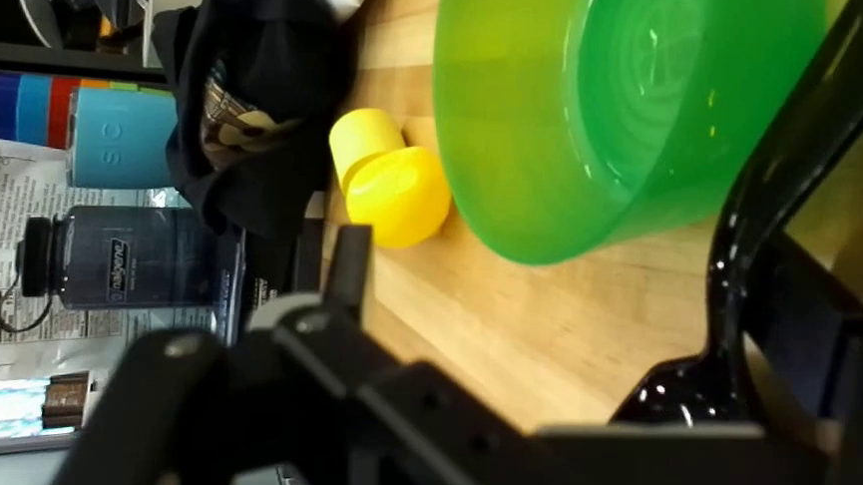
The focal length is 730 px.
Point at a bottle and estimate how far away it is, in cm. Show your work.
Pixel: (113, 256)
Endpoints: (116, 207), (116, 307)
Size in the image = 307 − 207 = 100 px
True size ≈ 8.4 cm
Distance = focal length × true size / size in the image = 730 × 8.4 / 100 = 61.3 cm
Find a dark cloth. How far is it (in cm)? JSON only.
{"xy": [259, 32], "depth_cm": 44.8}
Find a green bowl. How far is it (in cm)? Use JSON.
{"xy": [632, 25], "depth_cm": 21.7}
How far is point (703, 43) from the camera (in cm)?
13.2
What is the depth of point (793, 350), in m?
0.144
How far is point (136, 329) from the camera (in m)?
0.669
